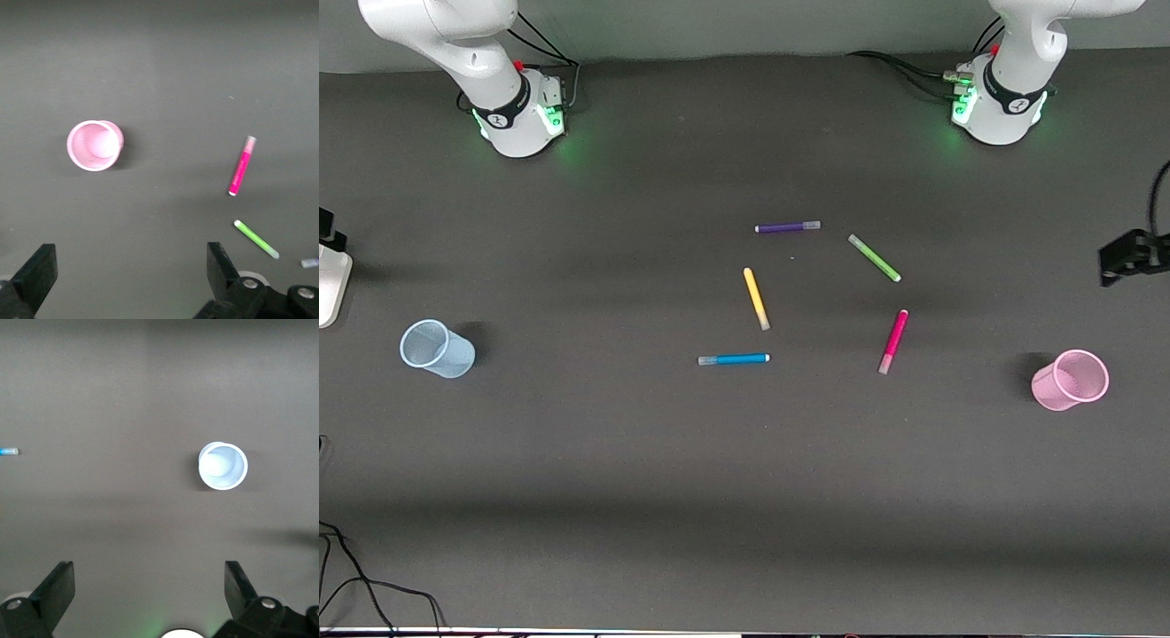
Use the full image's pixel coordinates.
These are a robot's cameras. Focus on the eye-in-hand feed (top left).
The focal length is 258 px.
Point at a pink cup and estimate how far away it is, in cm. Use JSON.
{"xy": [95, 145], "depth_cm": 54.8}
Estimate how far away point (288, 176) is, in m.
0.562
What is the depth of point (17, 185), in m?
0.566
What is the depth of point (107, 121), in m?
0.533
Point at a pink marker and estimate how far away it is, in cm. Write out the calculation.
Location: (241, 167)
Edge pixels: (231, 195), (252, 136)
Span in pixels = √((252 - 231)² + (195 - 136)²) = 63 px
Real span ≈ 13.4 cm
Distance = focal length · real span / span in pixels = 258 · 13.4 / 63 = 54.9 cm
